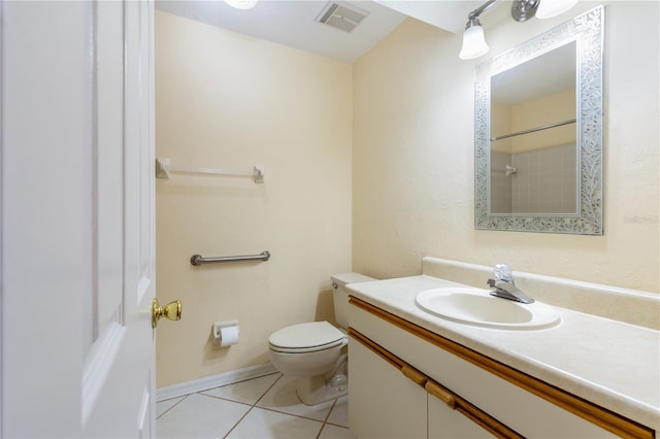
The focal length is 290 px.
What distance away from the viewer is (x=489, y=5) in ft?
3.93

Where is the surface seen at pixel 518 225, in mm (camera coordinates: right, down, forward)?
(794, 24, 1206)

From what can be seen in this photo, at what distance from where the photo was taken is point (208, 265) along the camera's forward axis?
1811 millimetres

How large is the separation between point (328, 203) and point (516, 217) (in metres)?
1.29

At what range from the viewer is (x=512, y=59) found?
121 centimetres

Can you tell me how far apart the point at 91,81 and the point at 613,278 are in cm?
138

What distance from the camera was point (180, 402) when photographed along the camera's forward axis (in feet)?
5.54

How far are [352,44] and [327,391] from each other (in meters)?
2.29

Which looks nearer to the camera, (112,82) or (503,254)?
(112,82)

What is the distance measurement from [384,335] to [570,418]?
60 cm

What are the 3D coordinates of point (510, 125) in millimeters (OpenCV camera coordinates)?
(785, -409, 1240)

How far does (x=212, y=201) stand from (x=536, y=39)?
1.81 metres

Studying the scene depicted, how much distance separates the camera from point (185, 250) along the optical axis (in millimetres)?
1745

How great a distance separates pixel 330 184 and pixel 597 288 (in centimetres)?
163

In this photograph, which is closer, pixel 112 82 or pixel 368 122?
pixel 112 82

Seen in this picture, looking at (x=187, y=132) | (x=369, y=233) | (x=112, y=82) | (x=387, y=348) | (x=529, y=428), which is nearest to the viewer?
(x=112, y=82)

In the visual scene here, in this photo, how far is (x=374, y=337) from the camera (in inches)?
46.1

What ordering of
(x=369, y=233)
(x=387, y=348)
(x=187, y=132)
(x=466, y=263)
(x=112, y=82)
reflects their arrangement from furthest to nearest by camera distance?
(x=369, y=233) → (x=187, y=132) → (x=466, y=263) → (x=387, y=348) → (x=112, y=82)

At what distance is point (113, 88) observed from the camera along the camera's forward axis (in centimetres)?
36

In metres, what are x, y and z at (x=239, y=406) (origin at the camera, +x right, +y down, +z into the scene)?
(-0.52, 1.08, 1.66)

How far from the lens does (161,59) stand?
1.67m

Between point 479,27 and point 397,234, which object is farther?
point 397,234

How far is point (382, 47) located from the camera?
6.39 feet
